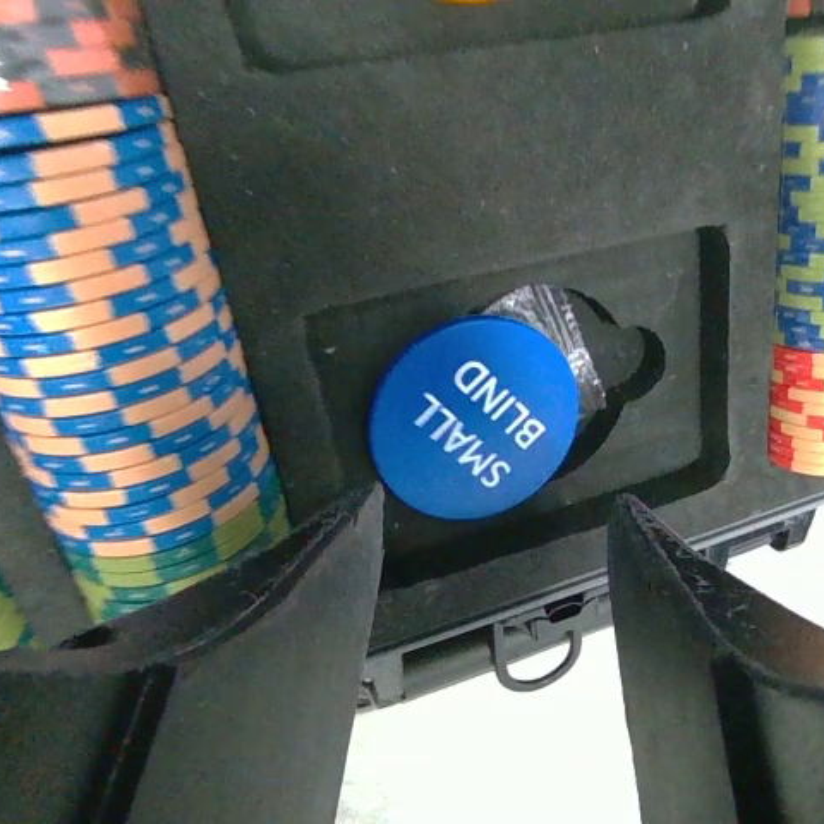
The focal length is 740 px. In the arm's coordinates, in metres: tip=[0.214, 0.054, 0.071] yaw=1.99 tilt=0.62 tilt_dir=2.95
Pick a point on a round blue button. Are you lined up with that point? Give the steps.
Round blue button: at (474, 412)
Where the gripper would land if lowered straight down: (463, 461)
Offset right in the image: about 0.003 m
Offset up in the image: about 0.011 m
Image right, in the arm's axes = (cos(yaw), sin(yaw)) = (cos(1.99), sin(1.99)) = (-0.407, 0.913)
Image up, in the arm's axes = (-sin(yaw), cos(yaw)) = (-0.913, -0.407)
Move = offset right * image right + offset up * image up = 0.003 * (-0.407, 0.913) + 0.011 * (-0.913, -0.407) = (-0.011, -0.002) m
Goal = tip + move = (0.214, 0.054) + (-0.011, -0.002) = (0.203, 0.052) m
Length of the move = sqrt((-0.011)^2 + (-0.002)^2) = 0.011 m
Lined up (within 0.02 m)? 0.011 < 0.02, so yes
